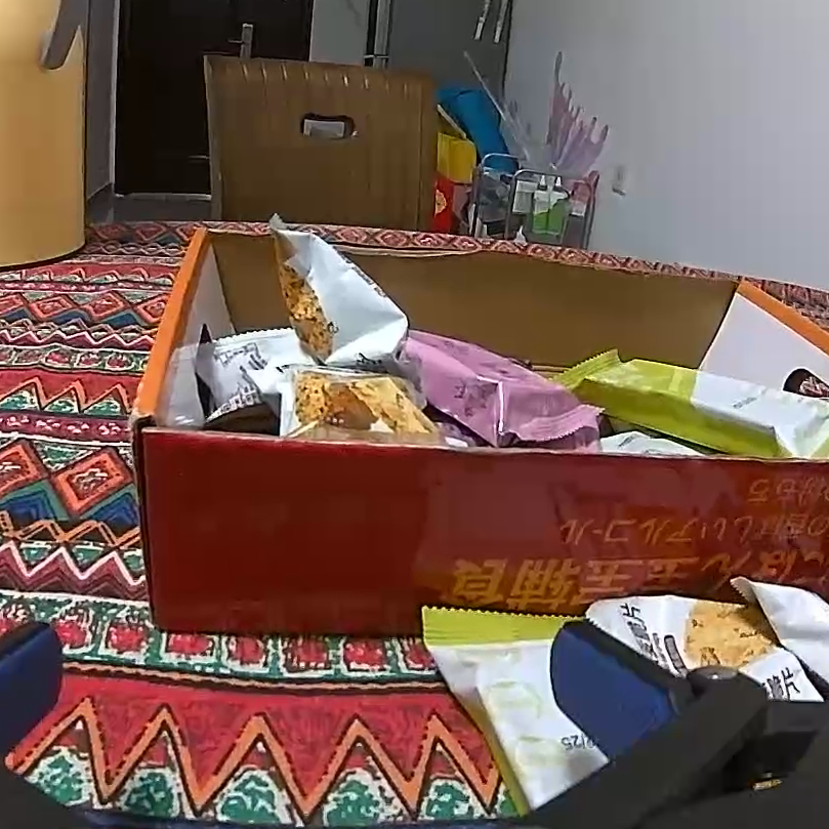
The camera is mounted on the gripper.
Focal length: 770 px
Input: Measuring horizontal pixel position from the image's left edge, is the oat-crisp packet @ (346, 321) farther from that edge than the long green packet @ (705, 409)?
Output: no
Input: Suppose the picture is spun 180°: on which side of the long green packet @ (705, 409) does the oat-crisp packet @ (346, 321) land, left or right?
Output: right
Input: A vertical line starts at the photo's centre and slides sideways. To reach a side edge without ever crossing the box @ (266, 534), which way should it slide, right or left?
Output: right
